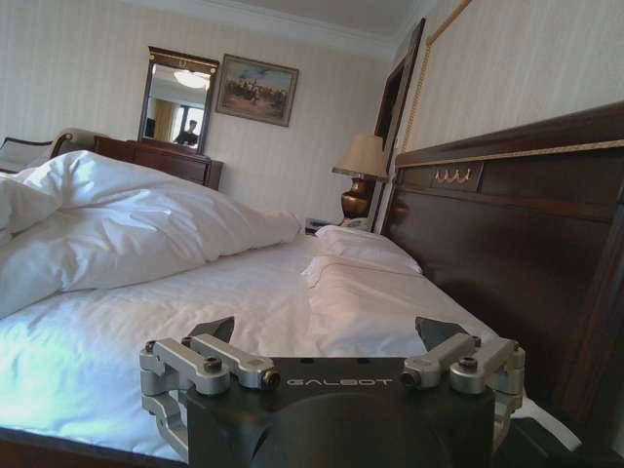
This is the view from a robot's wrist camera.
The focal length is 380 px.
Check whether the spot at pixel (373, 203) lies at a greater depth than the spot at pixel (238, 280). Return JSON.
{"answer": true}
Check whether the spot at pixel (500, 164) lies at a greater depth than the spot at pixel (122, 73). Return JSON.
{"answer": false}
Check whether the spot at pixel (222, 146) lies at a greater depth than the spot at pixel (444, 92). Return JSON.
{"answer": true}
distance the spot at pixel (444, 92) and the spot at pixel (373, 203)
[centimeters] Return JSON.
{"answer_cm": 124}
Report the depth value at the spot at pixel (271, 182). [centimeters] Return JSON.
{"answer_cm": 423}
